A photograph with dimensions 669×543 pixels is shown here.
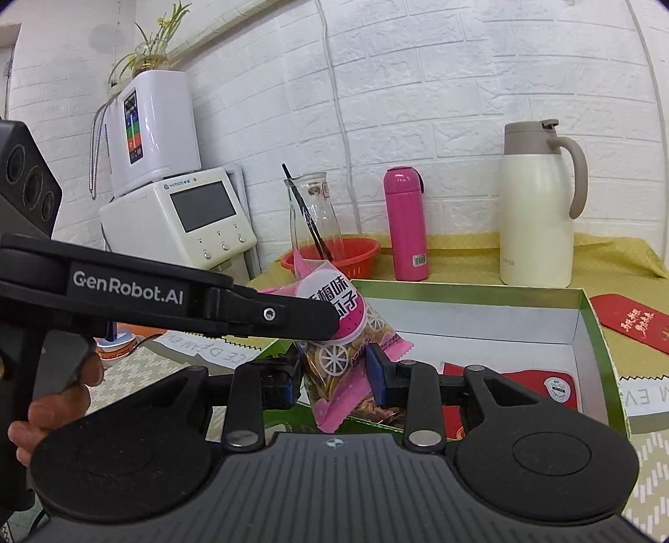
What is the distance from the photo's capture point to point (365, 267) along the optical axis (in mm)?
537

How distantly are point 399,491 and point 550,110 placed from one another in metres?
0.60

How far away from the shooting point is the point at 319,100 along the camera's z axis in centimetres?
58.5

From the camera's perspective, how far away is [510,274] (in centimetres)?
43.9

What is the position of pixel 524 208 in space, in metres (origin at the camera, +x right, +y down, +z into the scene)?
(0.274, -0.091, 0.387)

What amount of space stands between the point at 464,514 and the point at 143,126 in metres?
0.79

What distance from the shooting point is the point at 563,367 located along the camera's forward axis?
240 mm

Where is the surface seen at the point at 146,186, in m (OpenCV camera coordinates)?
(-0.414, -0.186, 0.576)

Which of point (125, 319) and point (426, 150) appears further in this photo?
point (426, 150)

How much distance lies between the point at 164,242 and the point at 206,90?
451 millimetres

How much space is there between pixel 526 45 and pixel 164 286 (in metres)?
0.62

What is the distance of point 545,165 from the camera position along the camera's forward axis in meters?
0.35

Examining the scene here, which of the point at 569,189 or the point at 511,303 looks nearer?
the point at 511,303

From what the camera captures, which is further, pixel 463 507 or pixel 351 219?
pixel 351 219

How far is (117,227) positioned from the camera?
0.70 metres

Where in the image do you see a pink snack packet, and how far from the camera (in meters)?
(343,355), 0.132 meters

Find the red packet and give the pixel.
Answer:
[540,386]

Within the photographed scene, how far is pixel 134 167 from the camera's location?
0.61 metres

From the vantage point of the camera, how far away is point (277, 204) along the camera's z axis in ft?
2.38
